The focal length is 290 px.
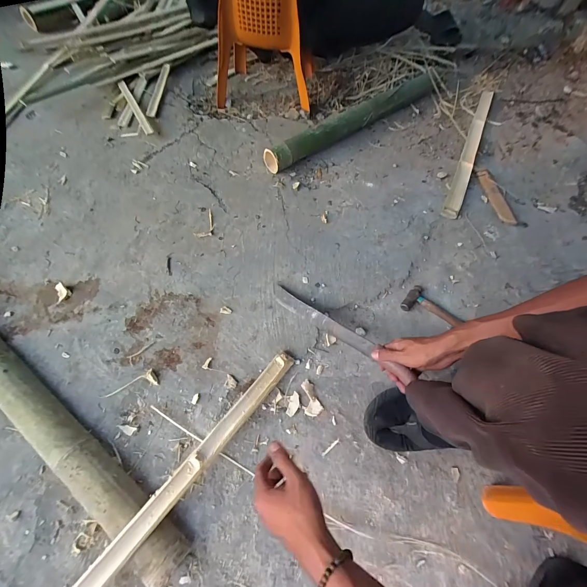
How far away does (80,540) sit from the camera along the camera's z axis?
497 mm

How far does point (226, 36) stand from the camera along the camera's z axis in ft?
3.440

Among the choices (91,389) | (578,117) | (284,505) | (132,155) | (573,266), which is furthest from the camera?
(578,117)

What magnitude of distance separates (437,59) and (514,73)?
37.8cm

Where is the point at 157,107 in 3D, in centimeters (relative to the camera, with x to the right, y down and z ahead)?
(-50.6, -69.6, 108.3)

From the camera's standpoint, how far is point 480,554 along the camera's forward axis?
513 mm

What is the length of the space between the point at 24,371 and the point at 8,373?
2.5 cm

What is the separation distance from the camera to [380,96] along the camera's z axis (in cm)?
112.9

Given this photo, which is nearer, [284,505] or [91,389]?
[284,505]

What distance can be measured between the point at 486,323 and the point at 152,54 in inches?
67.31

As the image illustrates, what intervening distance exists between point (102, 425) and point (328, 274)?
603 millimetres

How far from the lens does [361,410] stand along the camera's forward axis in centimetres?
61.3

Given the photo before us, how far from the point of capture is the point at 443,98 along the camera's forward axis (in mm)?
1236

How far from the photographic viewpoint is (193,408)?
603 mm

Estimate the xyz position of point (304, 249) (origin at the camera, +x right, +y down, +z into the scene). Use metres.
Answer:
(0.030, -0.122, 0.807)

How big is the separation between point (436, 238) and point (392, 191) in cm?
21.7

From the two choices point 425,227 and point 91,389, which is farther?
point 425,227

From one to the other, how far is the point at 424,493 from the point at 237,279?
0.603m

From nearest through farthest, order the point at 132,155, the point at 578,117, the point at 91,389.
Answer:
1. the point at 91,389
2. the point at 132,155
3. the point at 578,117

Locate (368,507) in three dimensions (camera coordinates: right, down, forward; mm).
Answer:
(139, 395, 536)

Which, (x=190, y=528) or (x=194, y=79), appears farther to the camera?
(x=194, y=79)

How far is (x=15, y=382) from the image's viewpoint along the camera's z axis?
583 mm

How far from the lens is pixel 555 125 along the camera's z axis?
1195 mm
